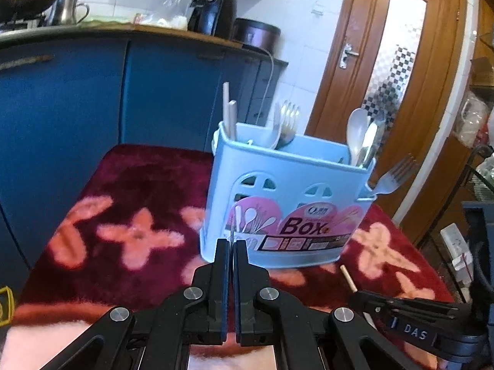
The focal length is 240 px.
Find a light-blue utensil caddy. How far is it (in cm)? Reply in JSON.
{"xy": [296, 204], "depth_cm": 21.9}
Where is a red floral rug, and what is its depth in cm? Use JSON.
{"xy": [126, 246], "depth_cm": 24.0}
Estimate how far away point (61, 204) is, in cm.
50.2
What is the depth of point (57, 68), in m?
0.345
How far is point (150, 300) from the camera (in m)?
0.188
